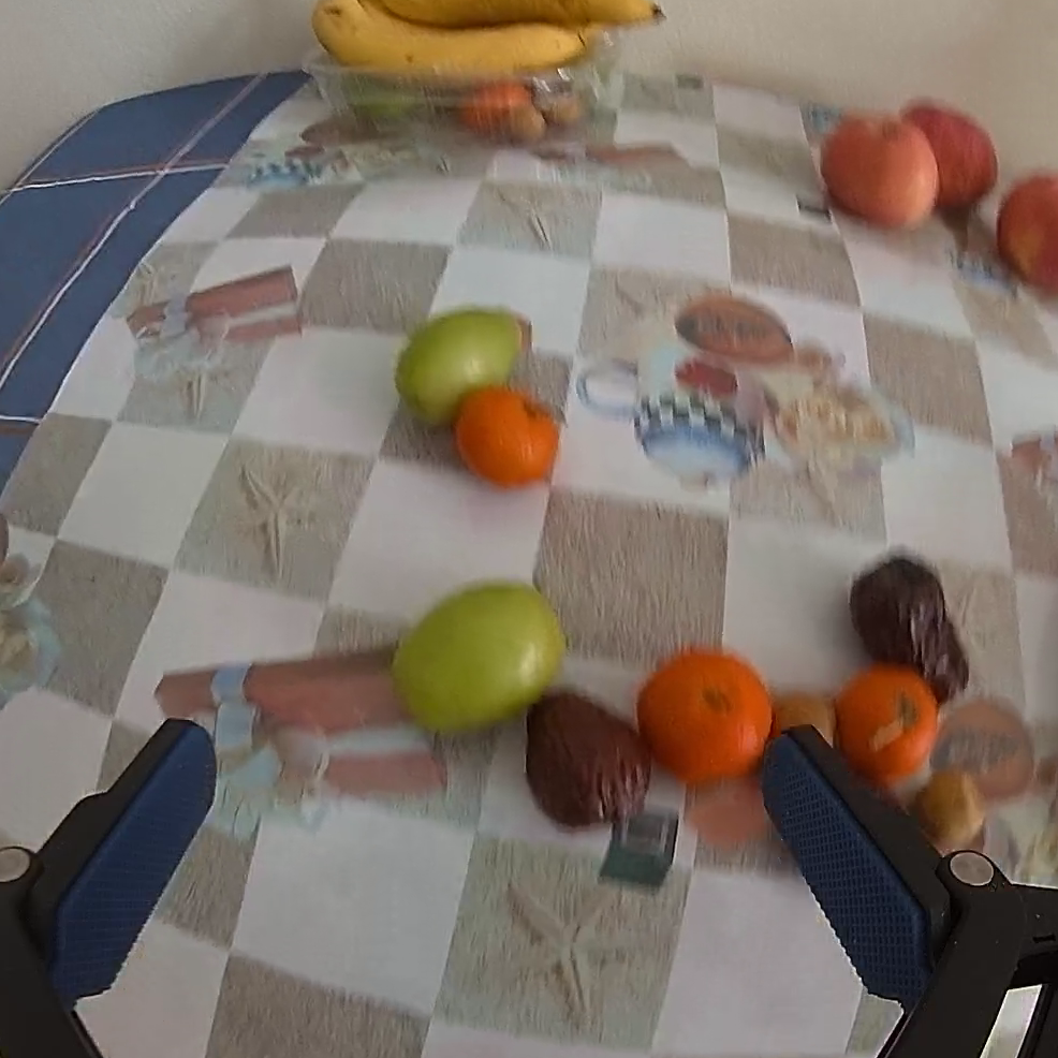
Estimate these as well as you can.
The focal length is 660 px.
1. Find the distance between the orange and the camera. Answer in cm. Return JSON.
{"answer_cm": 16.3}
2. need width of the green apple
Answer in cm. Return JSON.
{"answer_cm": 4.9}
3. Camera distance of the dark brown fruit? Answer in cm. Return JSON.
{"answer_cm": 16.0}
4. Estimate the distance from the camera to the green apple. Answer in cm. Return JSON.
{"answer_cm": 17.2}
